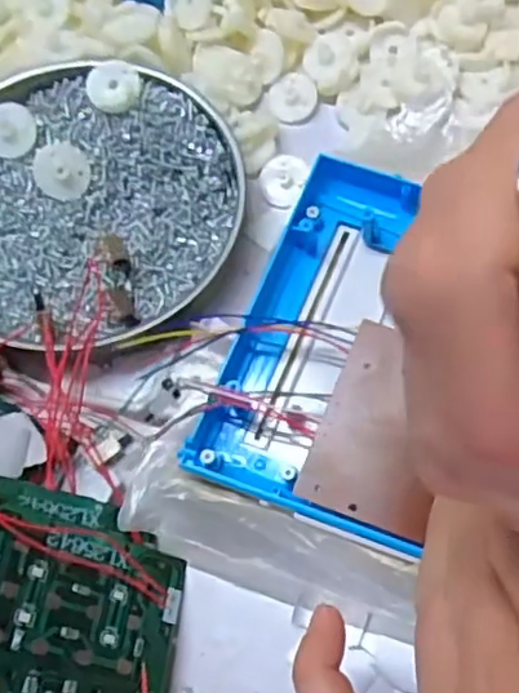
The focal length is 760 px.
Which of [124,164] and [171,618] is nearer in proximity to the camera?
[171,618]

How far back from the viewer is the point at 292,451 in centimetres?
27.1

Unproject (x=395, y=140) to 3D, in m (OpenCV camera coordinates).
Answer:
(0.061, -0.090, 0.339)

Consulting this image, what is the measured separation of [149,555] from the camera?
0.928 ft

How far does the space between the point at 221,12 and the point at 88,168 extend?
0.315 ft

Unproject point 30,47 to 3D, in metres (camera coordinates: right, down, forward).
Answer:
(-0.102, -0.135, 0.383)

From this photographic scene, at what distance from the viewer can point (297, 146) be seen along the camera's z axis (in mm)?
360

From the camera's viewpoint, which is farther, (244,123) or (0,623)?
(244,123)

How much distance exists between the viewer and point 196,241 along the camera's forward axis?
1.118 feet

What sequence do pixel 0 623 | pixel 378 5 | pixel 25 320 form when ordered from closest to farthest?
1. pixel 0 623
2. pixel 25 320
3. pixel 378 5

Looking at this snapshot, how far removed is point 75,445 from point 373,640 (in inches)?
5.44

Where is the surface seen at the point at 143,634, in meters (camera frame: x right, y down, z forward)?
(-0.040, 0.101, 0.266)

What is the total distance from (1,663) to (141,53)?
25.6 cm

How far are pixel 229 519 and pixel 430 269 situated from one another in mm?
172

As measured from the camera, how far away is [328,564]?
0.25 metres

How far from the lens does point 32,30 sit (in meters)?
0.39

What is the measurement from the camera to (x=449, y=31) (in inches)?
14.19

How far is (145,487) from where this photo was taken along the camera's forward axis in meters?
0.27

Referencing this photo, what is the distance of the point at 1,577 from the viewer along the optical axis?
25.1 centimetres

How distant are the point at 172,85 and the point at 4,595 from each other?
223mm

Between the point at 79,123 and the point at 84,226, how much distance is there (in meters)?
0.05

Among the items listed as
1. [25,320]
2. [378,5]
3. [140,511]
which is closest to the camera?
[140,511]

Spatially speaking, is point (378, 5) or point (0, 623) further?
point (378, 5)
